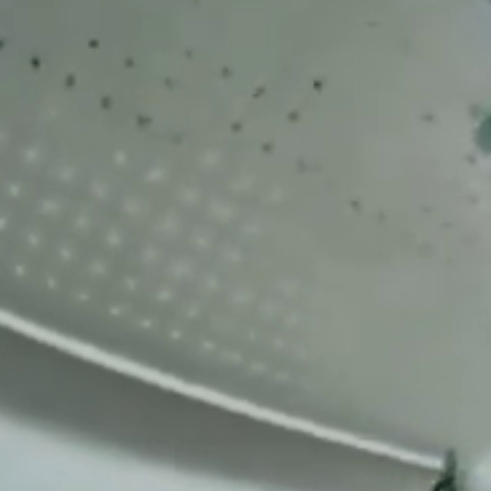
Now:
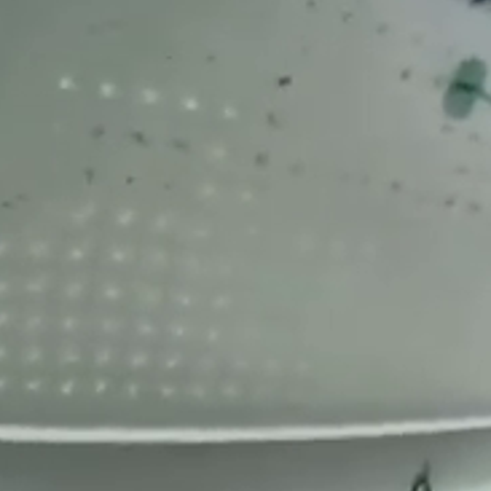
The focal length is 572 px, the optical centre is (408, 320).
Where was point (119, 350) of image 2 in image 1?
[82, 250]
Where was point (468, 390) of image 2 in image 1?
[392, 416]
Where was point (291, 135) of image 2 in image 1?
[325, 107]
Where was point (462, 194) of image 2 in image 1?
[456, 225]
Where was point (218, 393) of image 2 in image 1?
[159, 331]
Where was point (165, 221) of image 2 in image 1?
[177, 141]
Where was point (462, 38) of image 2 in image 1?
out of view
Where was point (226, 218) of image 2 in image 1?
[235, 162]
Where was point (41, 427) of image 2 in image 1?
out of view
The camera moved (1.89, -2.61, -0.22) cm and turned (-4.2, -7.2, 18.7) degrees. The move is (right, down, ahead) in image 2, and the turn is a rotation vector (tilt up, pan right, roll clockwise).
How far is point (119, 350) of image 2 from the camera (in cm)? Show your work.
Match in image 1: (82, 250)
Lens distortion: too large to triangulate
Depth by eye ≈ 35.8 cm
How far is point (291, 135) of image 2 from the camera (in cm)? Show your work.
Match in image 1: (325, 107)
Lens distortion: too large to triangulate
Depth by eye ≈ 34.1 cm
